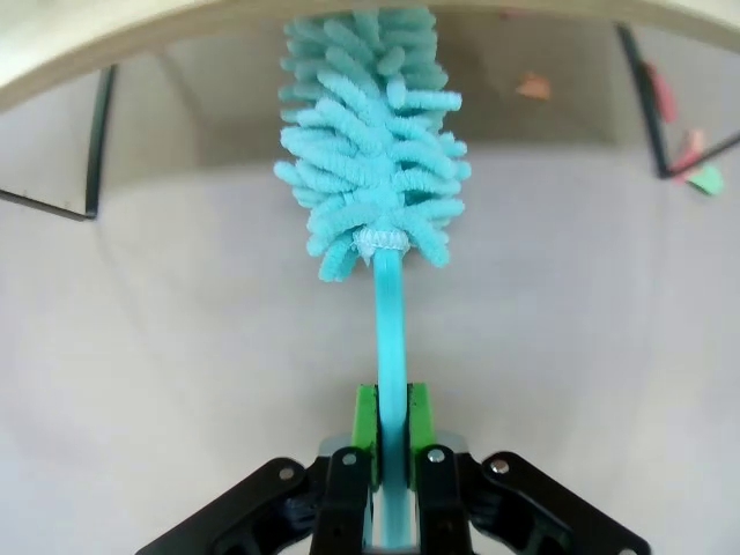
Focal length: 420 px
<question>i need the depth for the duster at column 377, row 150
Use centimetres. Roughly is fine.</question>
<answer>14 centimetres</answer>
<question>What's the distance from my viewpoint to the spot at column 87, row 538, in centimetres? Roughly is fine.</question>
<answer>25 centimetres</answer>
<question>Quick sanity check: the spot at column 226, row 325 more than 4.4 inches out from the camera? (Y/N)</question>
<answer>Y</answer>
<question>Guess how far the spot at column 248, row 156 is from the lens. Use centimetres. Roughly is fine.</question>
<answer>25 centimetres</answer>
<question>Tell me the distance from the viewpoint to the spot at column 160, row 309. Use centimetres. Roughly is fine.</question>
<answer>25 centimetres</answer>
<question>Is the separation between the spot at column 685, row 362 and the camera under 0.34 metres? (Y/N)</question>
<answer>Y</answer>
